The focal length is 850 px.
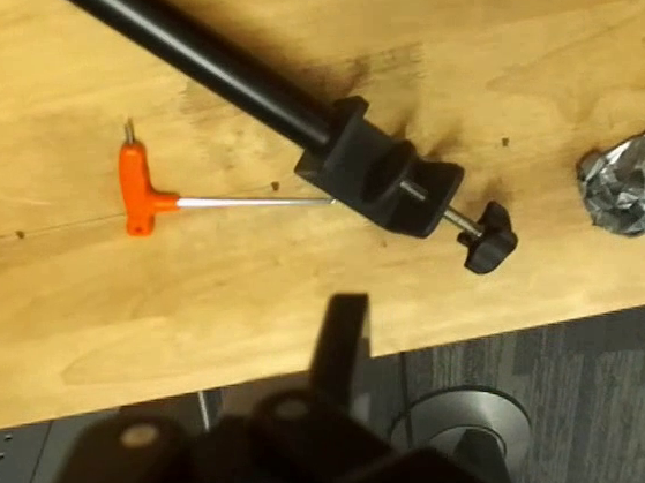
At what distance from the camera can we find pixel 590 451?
6.504ft

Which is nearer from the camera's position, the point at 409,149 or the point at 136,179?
the point at 409,149

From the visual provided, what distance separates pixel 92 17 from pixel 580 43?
0.260m

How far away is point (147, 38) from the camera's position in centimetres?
41.2

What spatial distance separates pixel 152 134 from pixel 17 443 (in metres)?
0.540

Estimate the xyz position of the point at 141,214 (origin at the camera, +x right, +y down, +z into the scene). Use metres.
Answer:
(-0.102, -0.016, 0.508)

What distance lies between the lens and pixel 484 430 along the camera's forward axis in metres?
1.870

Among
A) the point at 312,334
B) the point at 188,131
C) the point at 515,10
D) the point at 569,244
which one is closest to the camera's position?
the point at 515,10

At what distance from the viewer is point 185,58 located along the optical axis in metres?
0.417

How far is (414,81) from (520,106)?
65 mm

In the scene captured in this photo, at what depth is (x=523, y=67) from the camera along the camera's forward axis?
1.521 ft

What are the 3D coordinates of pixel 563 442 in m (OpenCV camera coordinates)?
(0.571, 0.477, 1.963)

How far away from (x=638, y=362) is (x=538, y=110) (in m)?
1.495

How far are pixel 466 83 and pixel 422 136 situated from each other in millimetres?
41

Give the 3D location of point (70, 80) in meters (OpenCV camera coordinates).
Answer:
(-0.132, -0.087, 0.472)

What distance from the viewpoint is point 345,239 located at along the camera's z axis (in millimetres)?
532

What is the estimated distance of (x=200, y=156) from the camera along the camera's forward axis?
0.499 meters

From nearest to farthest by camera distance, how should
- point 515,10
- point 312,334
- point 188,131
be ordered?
point 515,10, point 188,131, point 312,334

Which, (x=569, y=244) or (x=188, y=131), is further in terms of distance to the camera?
(x=569, y=244)

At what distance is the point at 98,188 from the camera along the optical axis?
51.2 cm

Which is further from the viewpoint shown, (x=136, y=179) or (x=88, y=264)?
(x=88, y=264)

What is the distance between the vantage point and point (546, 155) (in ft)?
1.627

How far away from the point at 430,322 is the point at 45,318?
24.7 centimetres
